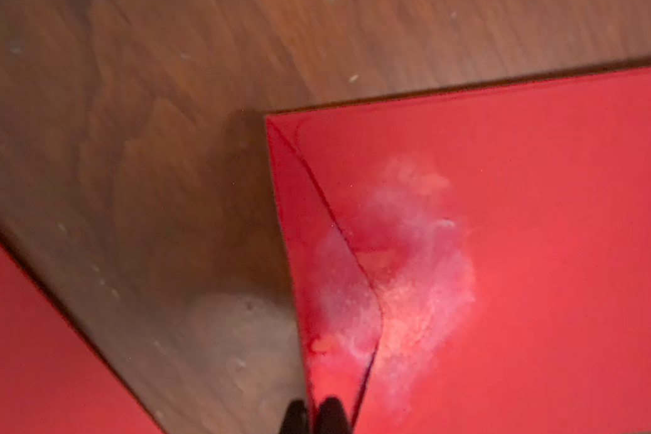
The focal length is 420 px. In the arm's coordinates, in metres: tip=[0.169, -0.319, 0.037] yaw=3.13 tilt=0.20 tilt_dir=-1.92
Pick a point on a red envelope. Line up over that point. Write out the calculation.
Red envelope: at (491, 217)
Where the gripper would land: (315, 356)
Offset right in the picture ≈ 0.045 m
Offset up in the picture ≈ 0.034 m
Picture right, in the arm's axes = (cos(yaw), sin(yaw)) = (cos(3.13), sin(3.13)) = (-1.000, 0.012)
Picture up, in the arm's axes = (-sin(yaw), cos(yaw)) = (-0.012, -1.000)
Move = offset right × picture right + offset up × picture up = 0.045 × (-1.000, 0.012) + 0.034 × (-0.012, -1.000) = (-0.045, -0.033) m
New position = tip + move = (0.169, -0.319) + (-0.045, -0.033) = (0.124, -0.352) m
Length of the move = √((-0.045)² + (-0.033)²) = 0.056 m
Lined up before the move (within 0.02 m)? 0.056 ≥ 0.02, so no
